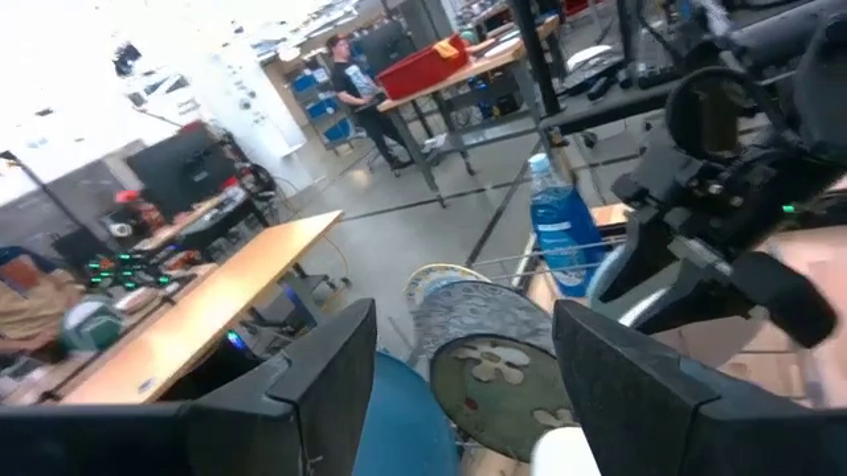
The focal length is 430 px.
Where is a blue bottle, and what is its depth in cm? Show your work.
Pixel: (563, 232)
Endpoints: (535, 236), (590, 213)
Size in pixels = √((590 - 535)² + (236 - 213)²) = 60 px
Actual size ≈ 10.1 cm
Distance = focal length × actual size / size in pixels = 430 × 10.1 / 60 = 72.4 cm
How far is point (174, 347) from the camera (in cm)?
174.3
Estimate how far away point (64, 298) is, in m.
2.589
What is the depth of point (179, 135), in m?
2.696
